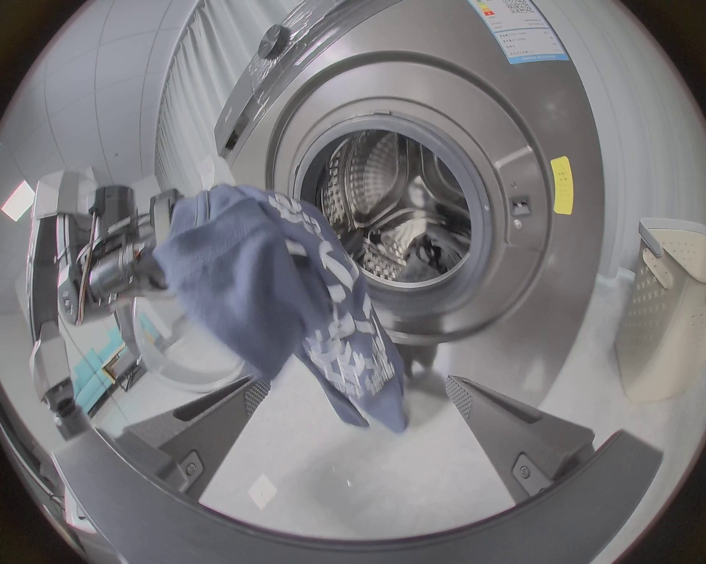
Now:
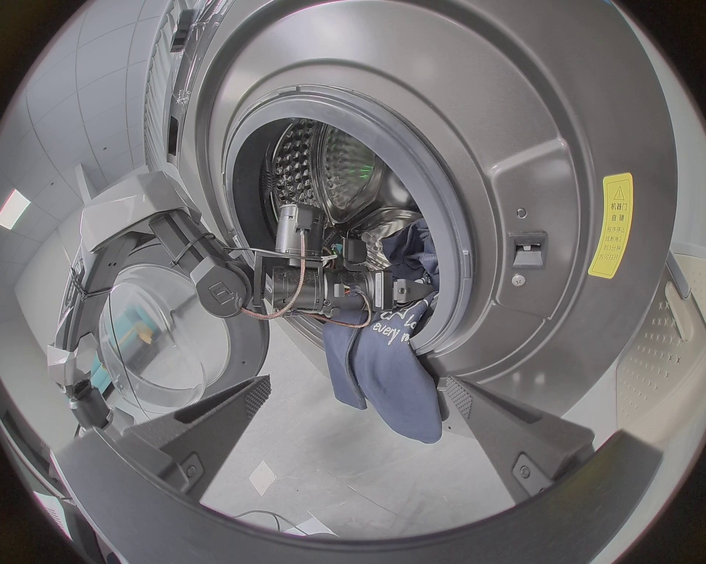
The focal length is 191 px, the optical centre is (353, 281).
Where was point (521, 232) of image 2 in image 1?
[515, 195]
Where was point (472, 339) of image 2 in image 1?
[494, 279]
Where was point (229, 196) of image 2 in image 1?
[297, 184]
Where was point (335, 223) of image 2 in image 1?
[358, 227]
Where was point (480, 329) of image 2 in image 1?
[499, 268]
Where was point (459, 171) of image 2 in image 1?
[479, 165]
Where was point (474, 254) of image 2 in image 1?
[491, 212]
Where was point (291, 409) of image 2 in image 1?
[311, 405]
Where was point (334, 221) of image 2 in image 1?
[357, 225]
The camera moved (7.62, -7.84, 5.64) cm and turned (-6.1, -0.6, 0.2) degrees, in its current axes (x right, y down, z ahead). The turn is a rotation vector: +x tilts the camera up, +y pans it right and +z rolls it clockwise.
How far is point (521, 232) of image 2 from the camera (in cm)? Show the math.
Same point in image 1: (515, 195)
Lens distortion: too large to triangulate
Estimated depth: about 8.3 cm
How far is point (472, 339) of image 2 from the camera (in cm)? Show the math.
Same point in image 1: (494, 279)
Lens distortion: too large to triangulate
Estimated depth: about 15.1 cm
